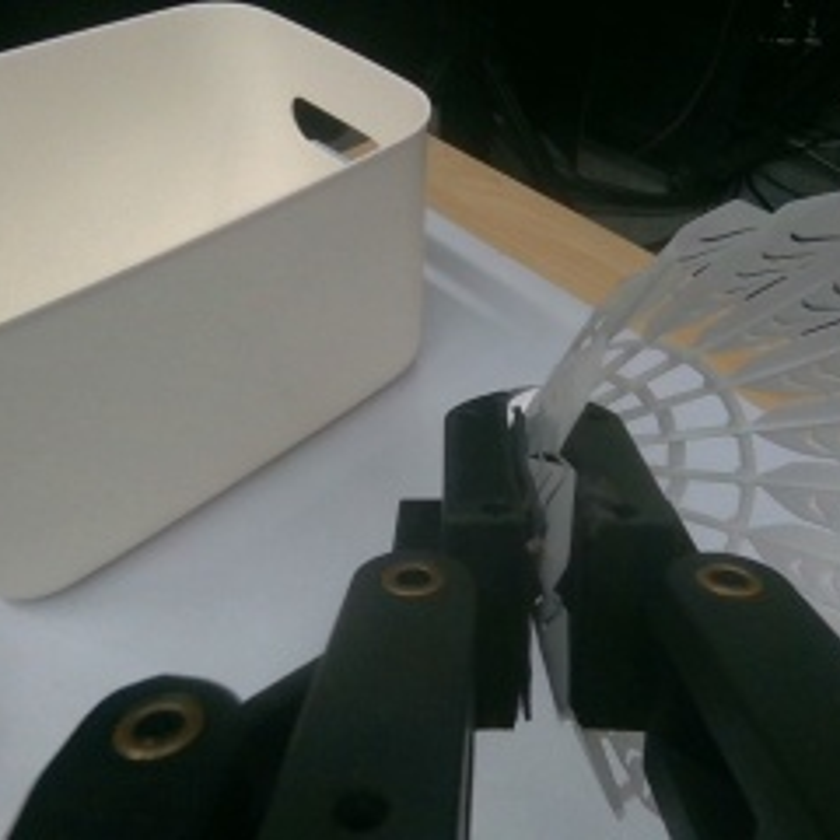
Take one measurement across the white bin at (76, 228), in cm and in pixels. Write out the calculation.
Real size ≈ 23.2 cm
Opposite edges: (26, 50), (161, 525)
Size in the image = √((161 - 26)² + (525 - 50)²) = 494 px
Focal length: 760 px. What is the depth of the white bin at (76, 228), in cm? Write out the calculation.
Distance = focal length × real size / size in the image = 760 × 23.2 / 494 = 35.7 cm
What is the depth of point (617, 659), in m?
0.079
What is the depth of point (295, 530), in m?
0.353
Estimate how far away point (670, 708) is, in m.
0.073
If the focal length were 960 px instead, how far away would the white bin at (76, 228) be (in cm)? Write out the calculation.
Distance = focal length × real size / size in the image = 960 × 23.2 / 494 = 45.1 cm
